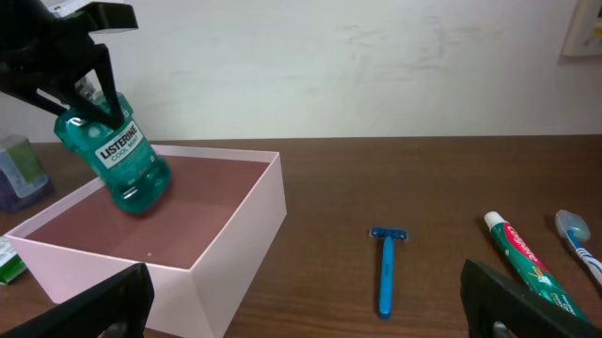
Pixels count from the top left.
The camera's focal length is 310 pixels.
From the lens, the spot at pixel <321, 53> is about 55.1 cm away.
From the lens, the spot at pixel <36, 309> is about 30.8 cm away.
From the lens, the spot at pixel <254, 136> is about 65.8 cm away.
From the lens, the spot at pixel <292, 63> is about 56.7 cm away.
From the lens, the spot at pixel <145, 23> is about 57.2 cm away.
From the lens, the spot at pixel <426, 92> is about 55.4 cm away.
